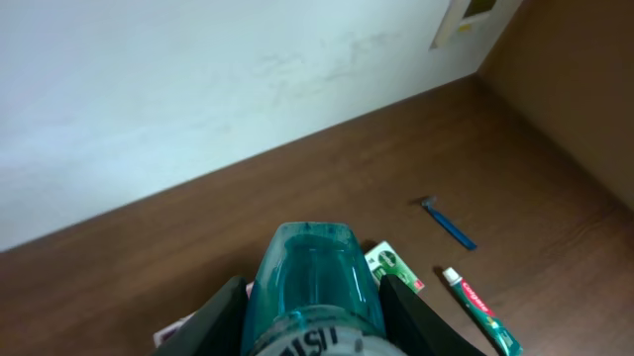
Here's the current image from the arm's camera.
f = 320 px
Q1. distance camera pixel (235, 139)
A1. 54.1cm

Q2. How far does pixel (365, 107) lie from the point of view of this shot?
A2. 66.8cm

Q3. Range to pixel (368, 287)?
A3. 8.6cm

